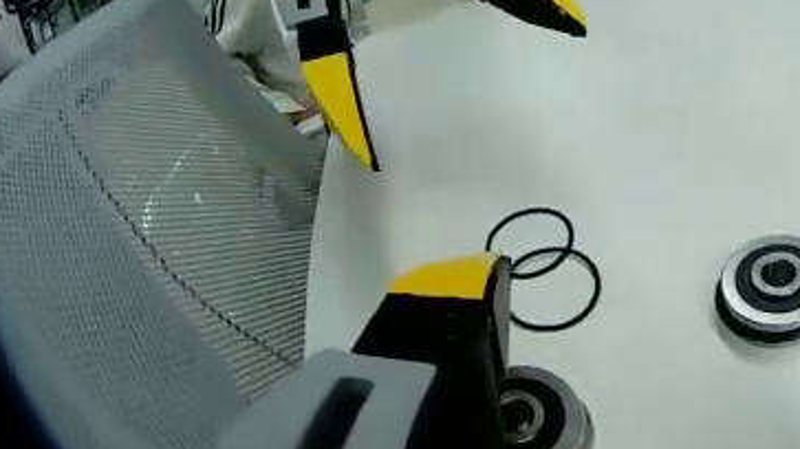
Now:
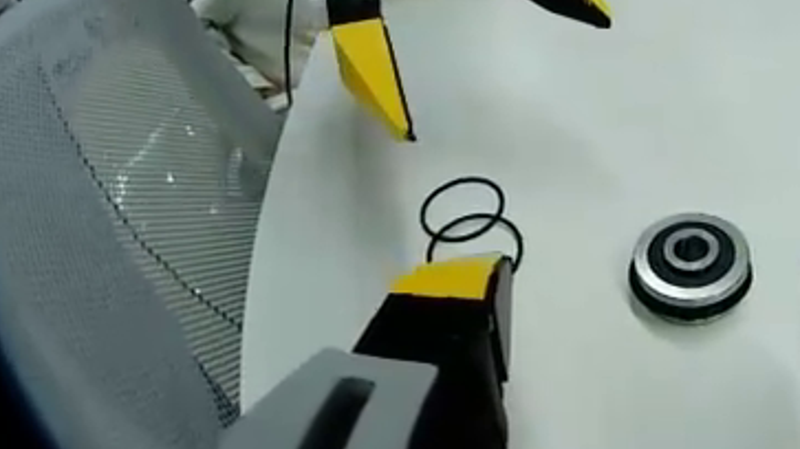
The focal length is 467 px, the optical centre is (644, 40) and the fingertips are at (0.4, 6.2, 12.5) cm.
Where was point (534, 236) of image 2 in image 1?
[602, 266]
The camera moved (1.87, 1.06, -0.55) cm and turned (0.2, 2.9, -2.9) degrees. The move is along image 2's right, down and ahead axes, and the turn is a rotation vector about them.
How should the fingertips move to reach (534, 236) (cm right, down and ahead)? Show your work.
In image 1: (602, 266)
Lens distortion: too large to triangulate
Estimated depth ≈ 18.4 cm
Right of the camera ≈ -4.7 cm
Down from the camera ≈ 8.5 cm
From the fingertips = (right, down, depth) - fingertips = (-4.7, 8.5, 18.4) - (0.4, 6.2, 12.5) = (-5.1, 2.3, 5.9) cm
Between the fingers? no
